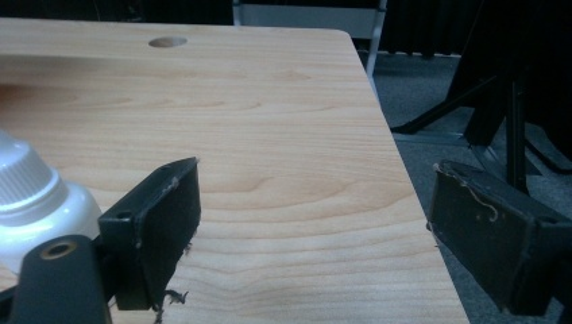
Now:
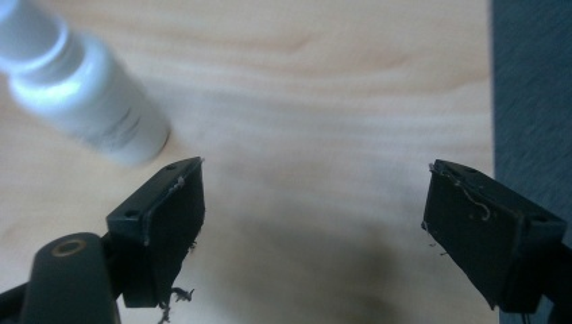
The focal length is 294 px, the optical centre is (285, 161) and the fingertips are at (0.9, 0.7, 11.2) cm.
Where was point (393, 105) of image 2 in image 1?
[345, 224]
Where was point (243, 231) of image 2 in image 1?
out of view
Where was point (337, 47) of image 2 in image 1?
[288, 186]
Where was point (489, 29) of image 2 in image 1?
[402, 160]
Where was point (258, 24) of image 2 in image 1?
[219, 176]
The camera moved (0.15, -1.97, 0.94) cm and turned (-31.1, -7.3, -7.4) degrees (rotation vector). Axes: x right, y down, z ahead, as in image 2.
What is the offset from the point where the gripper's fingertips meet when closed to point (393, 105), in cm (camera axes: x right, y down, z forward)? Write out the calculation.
Match in image 1: (345, 224)
Lens distortion: small
Without the rotation = (345, 224) rotated by (31.1, 7.3, 7.4) degrees = (390, 70)
Shift in y = 70 - 105 = -35 px
Pixels from centre = 70 - 161 = -91 px
Depth = (focal length * move down - pixels from centre * move ahead) / shift = (294 * (-1.97) - (-91) * 0.94) / (-35) = (-579.18 - (-85.54)) / (-35) = -493.64 / (-35) = 14.1 cm
Right of the camera = (x - centre x) * depth / focal length = (393 - 285) * 14.1 / 294 = 5.2 cm
Down from the camera = (y - centre y) * depth / focal length = (105 - 161) * 14.1 / 294 = -2.7 cm
From the fingertips = (right, down, depth) - fingertips = (5.2, -2.7, 14.1) - (0.9, 0.7, 11.2) = (4.3, -3.4, 2.9) cm
Would the fingertips close on that exact spot? no
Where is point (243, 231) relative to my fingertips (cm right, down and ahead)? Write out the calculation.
Match in image 1: out of view, so can't triangulate
Depth by eye ~ 12.1 cm
Right of the camera = (x - centre x) * depth / focal length = (243 - 285) * 12.1 / 294 = -1.7 cm
Down from the camera = (y - centre y) * depth / focal length = (231 - 161) * 12.1 / 294 = 2.9 cm
From the fingertips = (right, down, depth) - fingertips = (-1.7, 2.9, 12.1) - (0.9, 0.7, 11.2) = (-2.6, 2.2, 0.9) cm
Would the fingertips close on that exact spot? no
